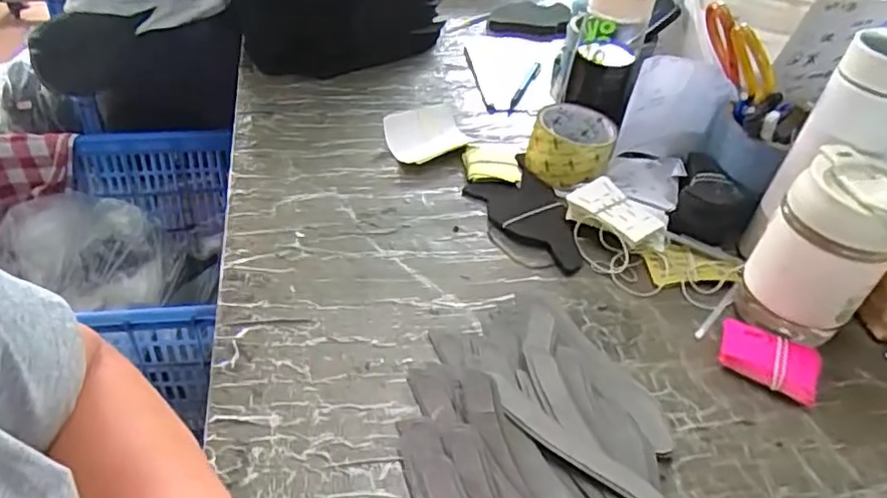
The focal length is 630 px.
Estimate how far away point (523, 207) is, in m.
0.649
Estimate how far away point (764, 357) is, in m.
0.495
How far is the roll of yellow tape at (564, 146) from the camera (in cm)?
69.8
